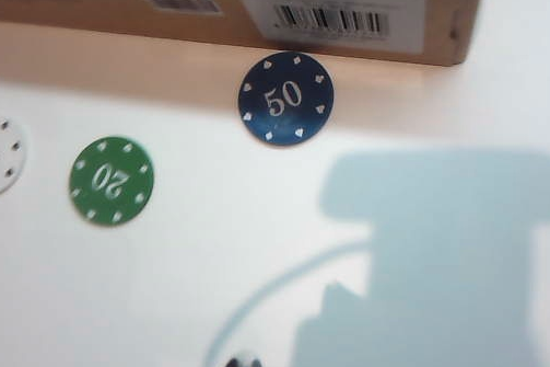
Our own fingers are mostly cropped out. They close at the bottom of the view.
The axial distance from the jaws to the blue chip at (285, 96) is 12.0 cm.
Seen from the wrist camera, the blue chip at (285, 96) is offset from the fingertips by 0.5 cm right.
